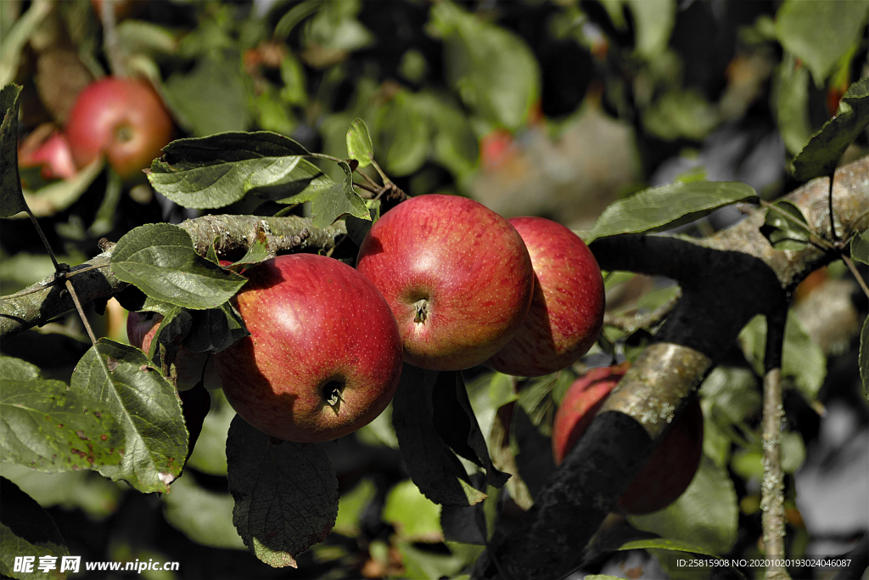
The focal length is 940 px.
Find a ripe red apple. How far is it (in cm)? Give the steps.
Location: (311, 350)
Opposite edges: (306, 442), (316, 256)
Apparent size = sqrt((316 - 306)^2 + (442 - 256)^2) = 186 px
Real size ≈ 7.0 cm
Distance from the camera = focal length * real size / apparent size = 940 * 7.0 / 186 = 35.4 cm
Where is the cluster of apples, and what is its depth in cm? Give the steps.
Location: (402, 313)
Opposite edges: (180, 375), (593, 261)
Apparent size = sqrt((593 - 180)^2 + (375 - 261)^2) = 428 px
Real size ≈ 17.1 cm
Distance from the camera = focal length * real size / apparent size = 940 * 17.1 / 428 = 37.6 cm
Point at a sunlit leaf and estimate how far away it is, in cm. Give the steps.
Location: (136, 413)
Opposite edges: (103, 338), (167, 490)
Apparent size = sqrt((167 - 103)^2 + (490 - 338)^2) = 165 px
Real size ≈ 5.9 cm
Distance from the camera = focal length * real size / apparent size = 940 * 5.9 / 165 = 33.6 cm
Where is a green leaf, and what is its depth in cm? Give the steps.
Location: (232, 170)
Opposite edges: (148, 173), (322, 171)
Apparent size = sqrt((322 - 148)^2 + (173 - 171)^2) = 174 px
Real size ≈ 7.4 cm
Distance from the camera = focal length * real size / apparent size = 940 * 7.4 / 174 = 40.0 cm
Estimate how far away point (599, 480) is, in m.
0.469
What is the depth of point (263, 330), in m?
0.349
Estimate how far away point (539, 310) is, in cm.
42.7
